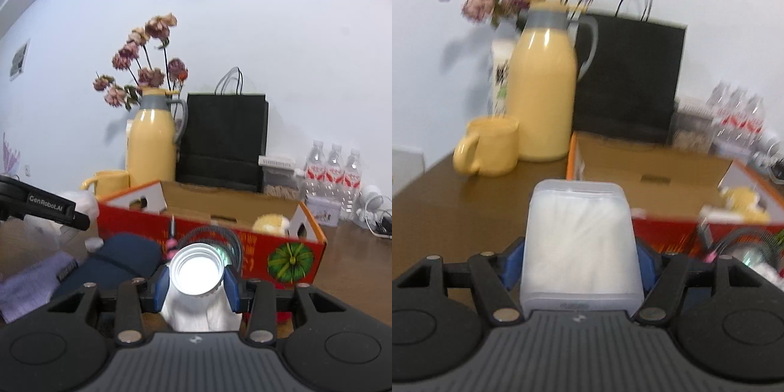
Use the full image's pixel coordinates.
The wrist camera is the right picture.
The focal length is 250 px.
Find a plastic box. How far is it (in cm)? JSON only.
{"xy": [581, 241], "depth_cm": 11.4}
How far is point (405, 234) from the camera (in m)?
0.25
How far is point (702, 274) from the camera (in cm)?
8.9
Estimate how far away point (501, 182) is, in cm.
39.4
